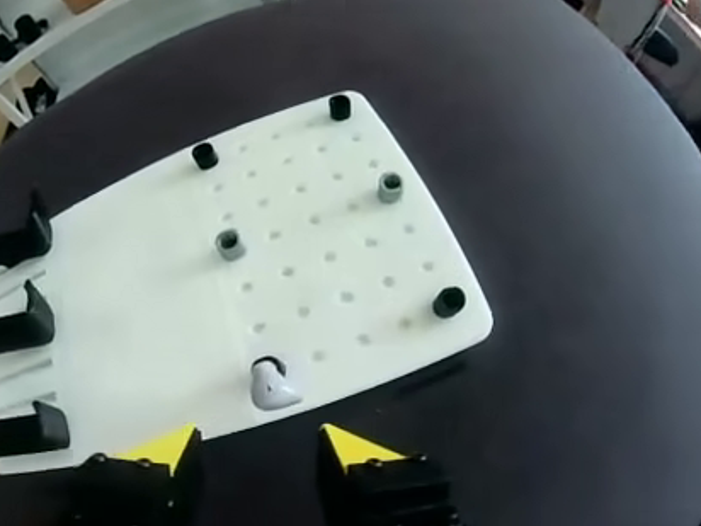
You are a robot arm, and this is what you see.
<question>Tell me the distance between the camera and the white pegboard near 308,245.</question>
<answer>around 16.6 centimeters</answer>
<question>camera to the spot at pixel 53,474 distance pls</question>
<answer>around 11.9 centimeters</answer>
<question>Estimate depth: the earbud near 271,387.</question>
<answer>around 11.0 centimeters</answer>
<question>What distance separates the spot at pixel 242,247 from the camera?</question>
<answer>around 16.2 centimeters</answer>
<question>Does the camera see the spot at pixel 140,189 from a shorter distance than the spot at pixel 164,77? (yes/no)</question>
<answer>yes</answer>
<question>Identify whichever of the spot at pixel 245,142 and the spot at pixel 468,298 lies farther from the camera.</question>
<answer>the spot at pixel 245,142</answer>
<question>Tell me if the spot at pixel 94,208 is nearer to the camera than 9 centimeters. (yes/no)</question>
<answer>no</answer>
